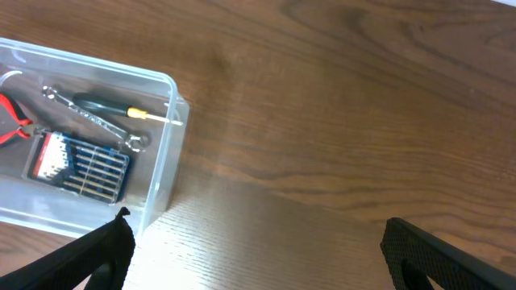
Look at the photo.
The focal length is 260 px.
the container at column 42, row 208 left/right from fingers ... 0.303 m to the left.
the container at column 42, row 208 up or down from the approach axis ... Down.
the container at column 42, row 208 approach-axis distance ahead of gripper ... 0.221 m.
